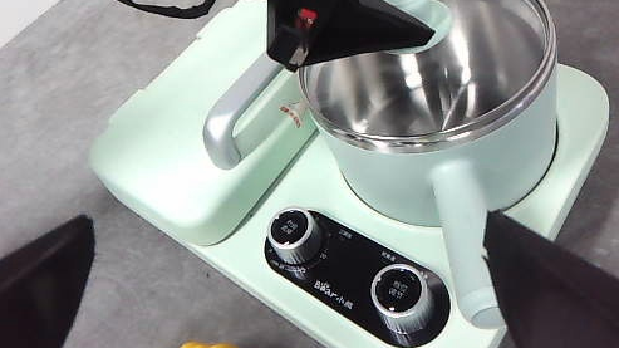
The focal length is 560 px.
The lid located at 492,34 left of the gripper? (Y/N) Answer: N.
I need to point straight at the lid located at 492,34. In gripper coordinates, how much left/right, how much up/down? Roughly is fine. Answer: 13 cm right, 2 cm down.
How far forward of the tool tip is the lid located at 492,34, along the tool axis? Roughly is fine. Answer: 25 cm.
